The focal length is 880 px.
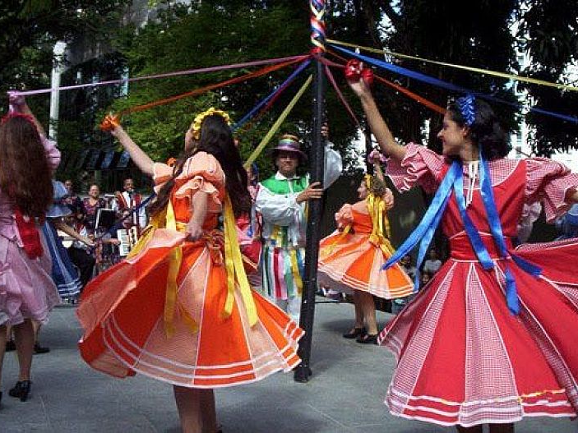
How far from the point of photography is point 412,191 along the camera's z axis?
15.4 metres

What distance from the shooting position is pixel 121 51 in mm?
24661

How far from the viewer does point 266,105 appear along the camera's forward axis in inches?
247

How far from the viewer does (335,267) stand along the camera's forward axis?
8.72 metres

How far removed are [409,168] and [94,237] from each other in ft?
32.3

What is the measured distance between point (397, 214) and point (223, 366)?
11.9 metres

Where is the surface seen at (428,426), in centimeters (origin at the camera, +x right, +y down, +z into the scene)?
(83, 125, 522)

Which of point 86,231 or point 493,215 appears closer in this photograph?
point 493,215

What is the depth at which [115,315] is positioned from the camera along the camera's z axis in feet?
13.7

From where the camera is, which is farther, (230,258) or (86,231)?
(86,231)

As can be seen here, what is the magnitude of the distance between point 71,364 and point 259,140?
13.5m

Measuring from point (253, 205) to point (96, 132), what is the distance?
32541 mm

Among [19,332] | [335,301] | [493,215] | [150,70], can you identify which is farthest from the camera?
[150,70]

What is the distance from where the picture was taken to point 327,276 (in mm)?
8954

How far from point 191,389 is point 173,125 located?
55.3 feet

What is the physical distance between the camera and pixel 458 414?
3.67 metres

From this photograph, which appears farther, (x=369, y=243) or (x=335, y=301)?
(x=335, y=301)

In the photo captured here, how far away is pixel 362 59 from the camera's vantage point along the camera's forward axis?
5091mm

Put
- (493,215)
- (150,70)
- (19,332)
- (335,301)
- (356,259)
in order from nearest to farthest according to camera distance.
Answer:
(493,215), (19,332), (356,259), (335,301), (150,70)

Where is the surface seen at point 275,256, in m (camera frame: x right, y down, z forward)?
(-0.11, 0.33, 7.26)

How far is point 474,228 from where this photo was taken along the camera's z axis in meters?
4.04

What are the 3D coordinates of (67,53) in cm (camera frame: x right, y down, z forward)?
(-1128, -830, 4479)

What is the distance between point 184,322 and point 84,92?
4235 cm
